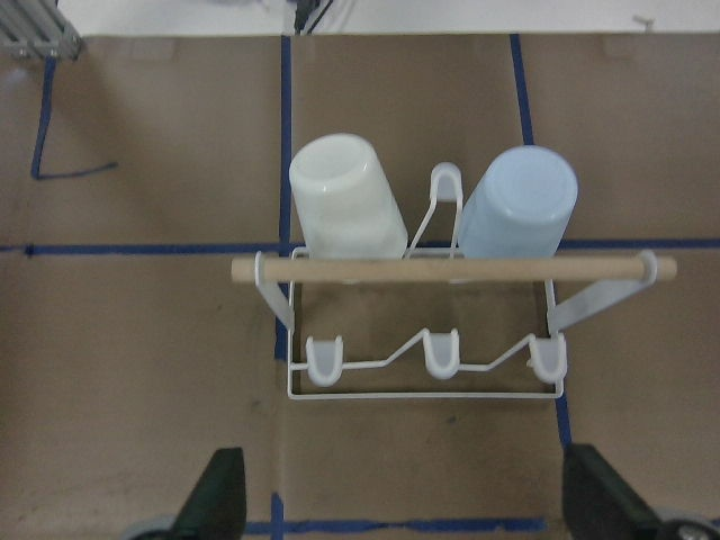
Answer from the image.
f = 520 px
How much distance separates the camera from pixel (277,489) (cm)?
About 41.8 centimeters from the camera.

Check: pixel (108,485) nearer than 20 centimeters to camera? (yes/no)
no

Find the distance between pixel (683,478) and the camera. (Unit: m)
About 0.421 meters.

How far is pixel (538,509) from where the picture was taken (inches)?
Pixel (538,509) sits about 16.3 inches away.

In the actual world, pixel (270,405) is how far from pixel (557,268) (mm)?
Somewhere around 261 millimeters.

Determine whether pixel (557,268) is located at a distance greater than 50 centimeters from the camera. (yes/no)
no

